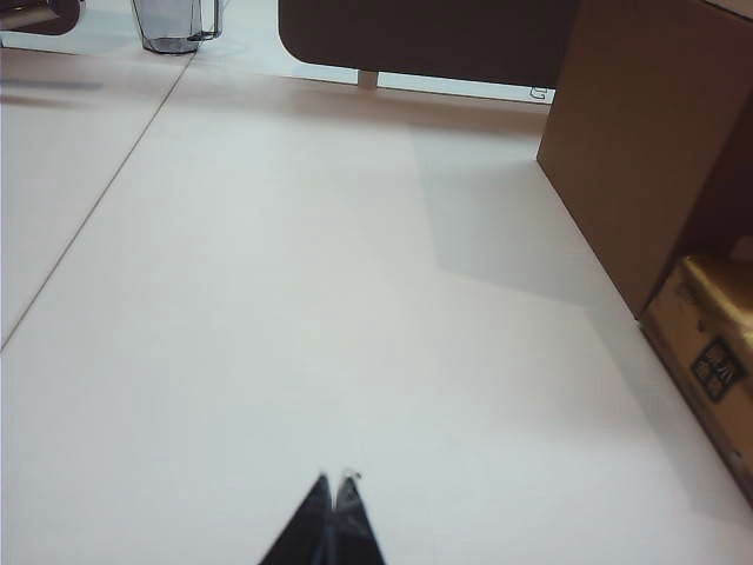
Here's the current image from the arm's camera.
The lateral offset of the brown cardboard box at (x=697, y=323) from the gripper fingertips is 0.172 m to the right.
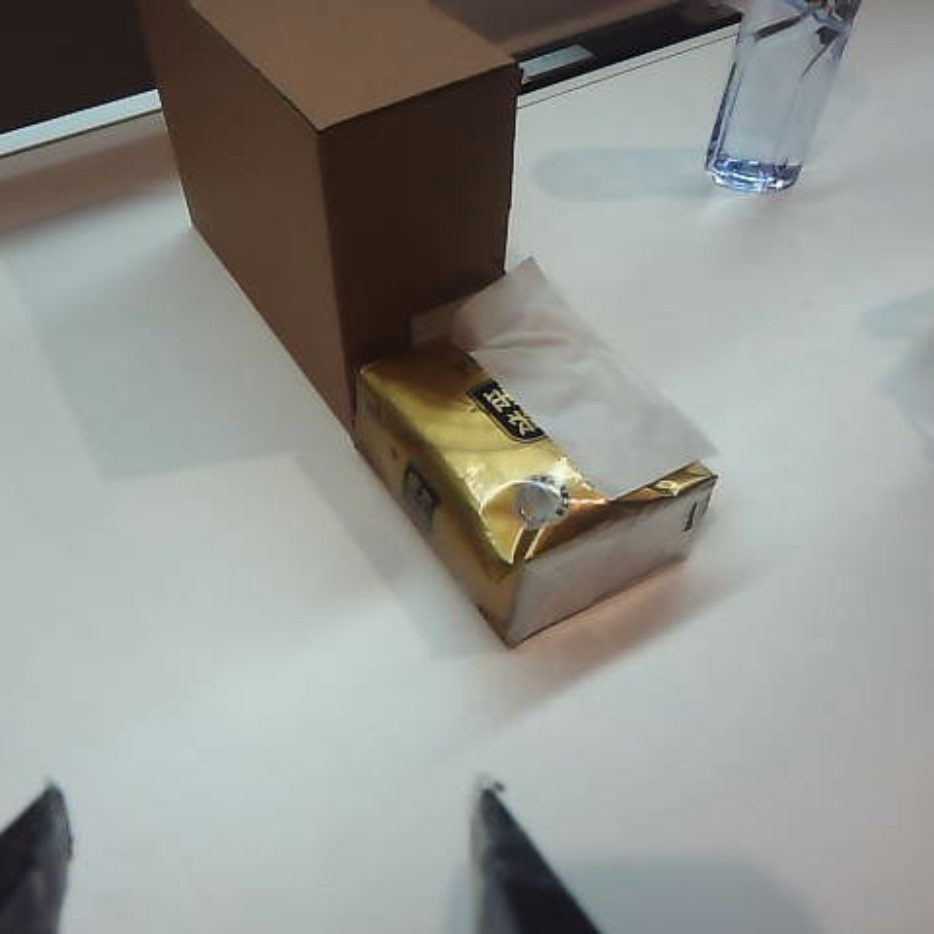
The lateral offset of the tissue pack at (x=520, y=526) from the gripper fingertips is 0.072 m to the right.
